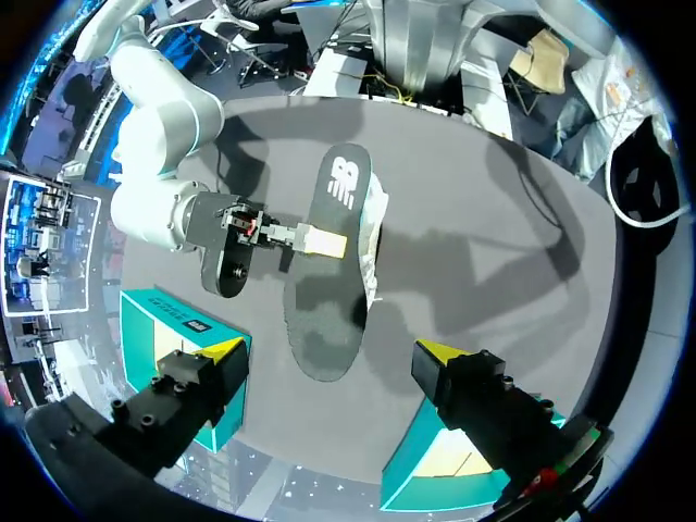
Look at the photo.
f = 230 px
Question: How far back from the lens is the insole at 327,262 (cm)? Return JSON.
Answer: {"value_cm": 23.6}

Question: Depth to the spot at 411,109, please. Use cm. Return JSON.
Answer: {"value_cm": 44.4}

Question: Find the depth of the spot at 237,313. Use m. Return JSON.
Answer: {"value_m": 0.481}

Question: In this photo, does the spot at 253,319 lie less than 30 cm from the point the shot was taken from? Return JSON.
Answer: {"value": false}

